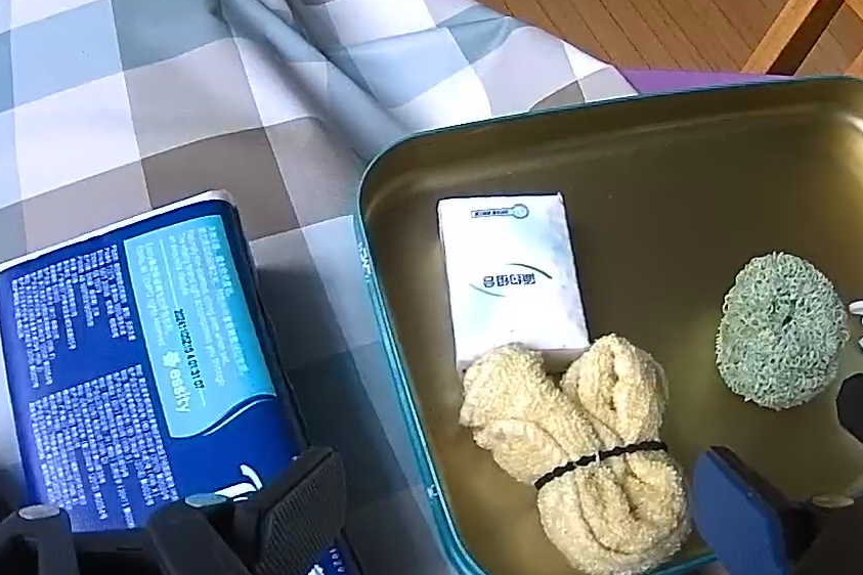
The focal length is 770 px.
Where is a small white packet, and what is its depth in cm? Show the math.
Position in the image: (509, 261)
Edge pixels: (449, 287), (576, 272)
Span in the image = sqrt((576 - 449)^2 + (287 - 272)^2) = 128 px
Actual span ≈ 4.9 cm
Distance from the camera = focal length * actual span / span in the image = 770 * 4.9 / 128 = 29.5 cm
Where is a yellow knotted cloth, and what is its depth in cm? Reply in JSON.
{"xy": [617, 515], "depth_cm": 23.3}
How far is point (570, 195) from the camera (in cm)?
34.6
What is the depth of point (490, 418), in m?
0.256
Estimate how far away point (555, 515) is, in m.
0.243
